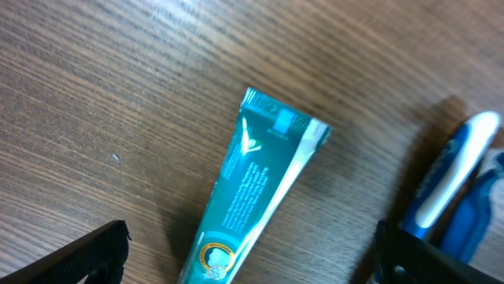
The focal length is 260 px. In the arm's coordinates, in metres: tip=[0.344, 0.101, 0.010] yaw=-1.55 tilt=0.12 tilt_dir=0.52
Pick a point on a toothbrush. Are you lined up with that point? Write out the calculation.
Toothbrush: at (457, 160)
Spot straight below the gripper: (250, 222)
Error right in the picture ≈ 0.075 m
Error up in the picture ≈ 0.027 m
Picture right, in the arm's axes = (cos(yaw), sin(yaw)) = (cos(-1.55), sin(-1.55)) = (0.021, -1.000)
Picture up, in the arm's axes = (-sin(yaw), cos(yaw)) = (1.000, 0.021)
Move = error right * picture right + error up * picture up = 0.075 * (0.021, -1.000) + 0.027 * (1.000, 0.021) = (0.029, -0.074) m
New position = tip + move = (0.344, 0.101) + (0.029, -0.074) = (0.373, 0.027) m
Distance to move = sqrt(0.029^2 + (-0.074)^2) = 0.079 m
Lined up (within 0.02 m)? 0.079 >= 0.02, so no
